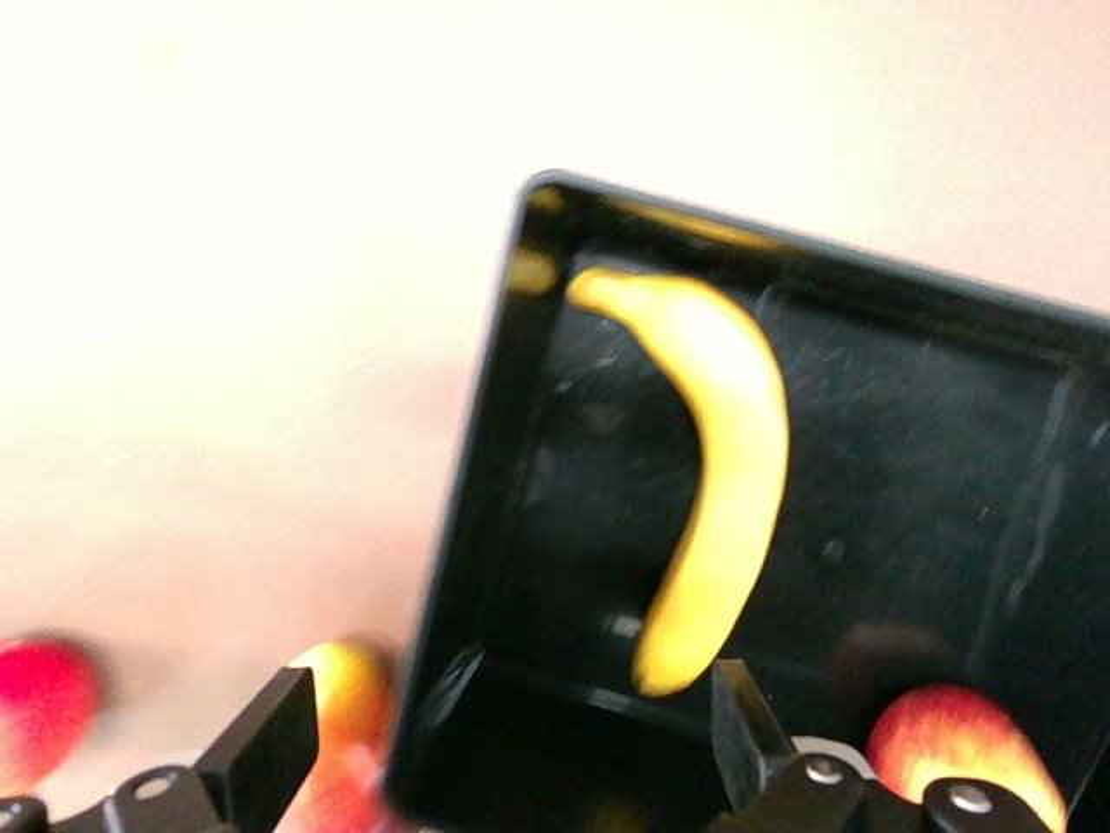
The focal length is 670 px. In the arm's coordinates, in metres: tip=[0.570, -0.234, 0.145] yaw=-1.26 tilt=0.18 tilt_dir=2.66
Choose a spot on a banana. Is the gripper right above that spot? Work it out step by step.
Banana: pixel (720, 471)
Spot straight below the gripper: (581, 484)
Error right in the image ≈ 0.061 m
Error up in the image ≈ 0.016 m
Image right, in the arm's axes = (cos(yaw), sin(yaw)) = (cos(-1.26), sin(-1.26)) = (0.306, -0.952)
Image up, in the arm's axes = (-sin(yaw), cos(yaw)) = (0.952, 0.306)
Move = error right * image right + error up * image up = 0.061 * (0.306, -0.952) + 0.016 * (0.952, 0.306) = (0.034, -0.053) m
Target = tip + move = (0.570, -0.234) + (0.034, -0.053) = (0.604, -0.287) m
Distance to move = sqrt(0.034^2 + (-0.053)^2) = 0.063 m
Lined up (within 0.02 m)? 0.063 >= 0.02, so no
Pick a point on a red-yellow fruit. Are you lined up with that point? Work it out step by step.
Red-yellow fruit: pixel (349, 696)
Spot straight below the gripper: (581, 484)
Error right in the image ≈ -0.109 m
Error up in the image ≈ -0.096 m
Image right, in the arm's axes = (cos(yaw), sin(yaw)) = (cos(-1.26), sin(-1.26)) = (0.306, -0.952)
Image up, in the arm's axes = (-sin(yaw), cos(yaw)) = (0.952, 0.306)
Move = error right * image right + error up * image up = -0.109 * (0.306, -0.952) + (-0.096) * (0.952, 0.306) = (-0.125, 0.074) m
Target = tip + move = (0.570, -0.234) + (-0.125, 0.074) = (0.445, -0.160) m
Distance to move = sqrt((-0.125)^2 + 0.074^2) = 0.145 m
Lined up (within 0.02 m)? 0.145 >= 0.02, so no
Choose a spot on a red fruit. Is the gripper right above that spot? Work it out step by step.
Red fruit: pixel (35, 703)
Spot straight below the gripper: (581, 484)
Error right in the image ≈ -0.273 m
Error up in the image ≈ -0.108 m
Image right, in the arm's axes = (cos(yaw), sin(yaw)) = (cos(-1.26), sin(-1.26)) = (0.306, -0.952)
Image up, in the arm's axes = (-sin(yaw), cos(yaw)) = (0.952, 0.306)
Move = error right * image right + error up * image up = -0.273 * (0.306, -0.952) + (-0.108) * (0.952, 0.306) = (-0.186, 0.227) m
Target = tip + move = (0.570, -0.234) + (-0.186, 0.227) = (0.384, -0.007) m
Distance to move = sqrt((-0.186)^2 + 0.227^2) = 0.293 m
Lined up (within 0.02 m)? 0.293 >= 0.02, so no
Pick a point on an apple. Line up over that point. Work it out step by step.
Apple: pixel (963, 755)
Spot straight below the gripper: (581, 484)
Error right in the image ≈ 0.159 m
Error up in the image ≈ -0.097 m
Image right, in the arm's axes = (cos(yaw), sin(yaw)) = (cos(-1.26), sin(-1.26)) = (0.306, -0.952)
Image up, in the arm's axes = (-sin(yaw), cos(yaw)) = (0.952, 0.306)
Move = error right * image right + error up * image up = 0.159 * (0.306, -0.952) + (-0.097) * (0.952, 0.306) = (-0.044, -0.181) m
Target = tip + move = (0.570, -0.234) + (-0.044, -0.181) = (0.526, -0.415) m
Distance to move = sqrt((-0.044)^2 + (-0.181)^2) = 0.186 m
Lined up already (within 0.02 m)? 0.186 >= 0.02, so no
